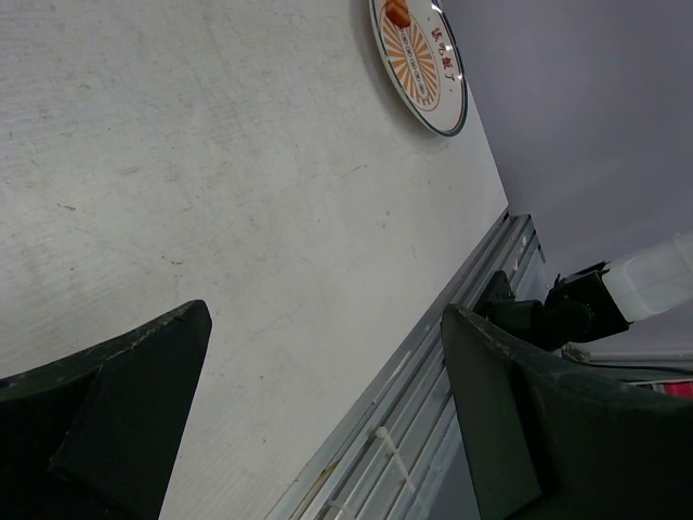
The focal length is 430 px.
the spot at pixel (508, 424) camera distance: 9 cm
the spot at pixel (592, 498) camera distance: 6 cm
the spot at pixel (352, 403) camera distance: 32 cm
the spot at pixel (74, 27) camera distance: 21 cm
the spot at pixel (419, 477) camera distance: 37 cm
